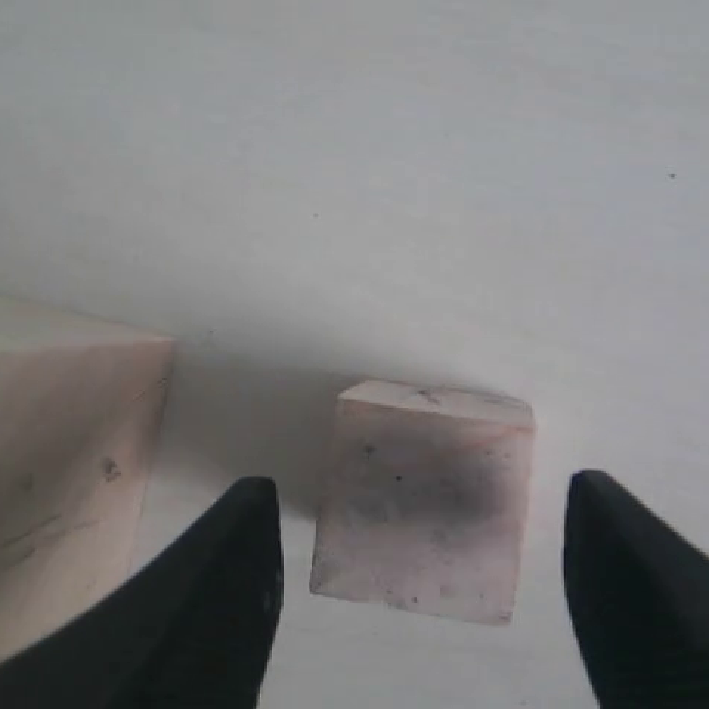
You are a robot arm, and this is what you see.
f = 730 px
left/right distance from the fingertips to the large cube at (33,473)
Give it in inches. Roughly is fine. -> 3 in left.
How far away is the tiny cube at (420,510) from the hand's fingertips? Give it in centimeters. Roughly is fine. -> 2 cm.
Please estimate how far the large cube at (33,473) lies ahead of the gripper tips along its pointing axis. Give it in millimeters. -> 27 mm.
